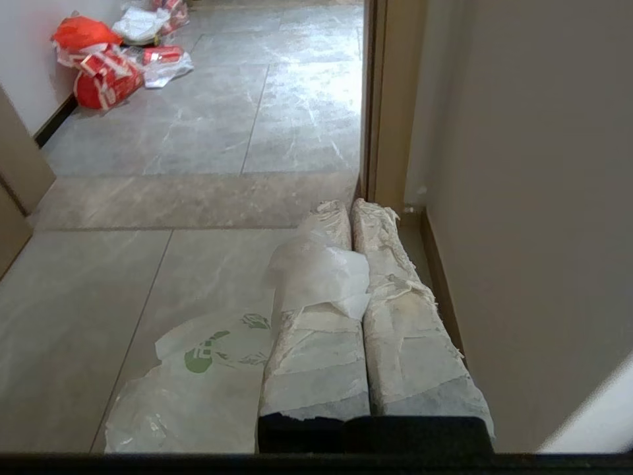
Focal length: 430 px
Could you work out the distance between the spot at pixel (258,144) and the spot at pixel (583,390) in centimetres? Just the number. 123
Camera distance of the spot at pixel (397,158) in centimetres? Just the number. 98
Could you estimate how much farther the spot at pixel (137,210) is from the camera than the spot at pixel (583,390) in centimetres? Just the number. 81
At what distance from the camera does the spot at pixel (575,299) appear in centimetres? Just the number. 44
Which has the larger distance to the camera, the spot at pixel (466,279) or the spot at pixel (258,144)? spot at pixel (258,144)
